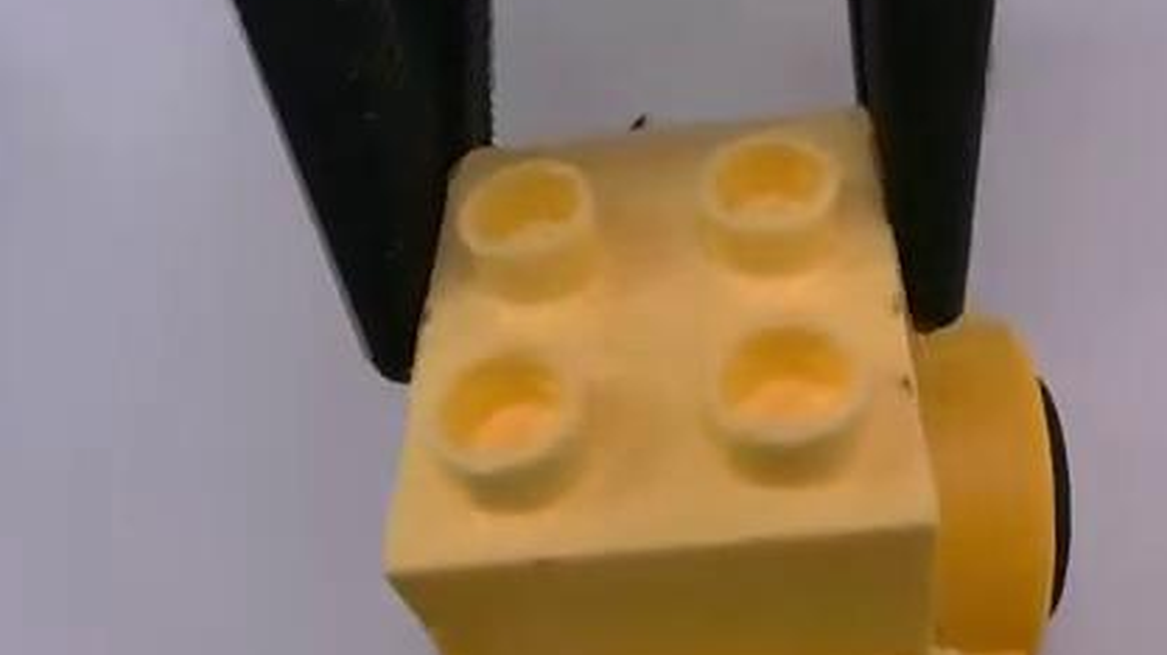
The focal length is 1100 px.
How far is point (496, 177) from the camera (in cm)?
7.7
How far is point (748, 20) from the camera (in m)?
0.18
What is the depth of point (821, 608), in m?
0.07
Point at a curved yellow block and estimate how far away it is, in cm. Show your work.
Position in the image: (978, 379)
Opposite edges: (976, 320), (1001, 649)
Apparent span = sqrt((1001 - 976)^2 + (649 - 320)^2) = 330 px
True span: about 3.0 cm
Distance from the camera = focal length * true span / apparent span = 1100 * 3.0 / 330 = 10.0 cm
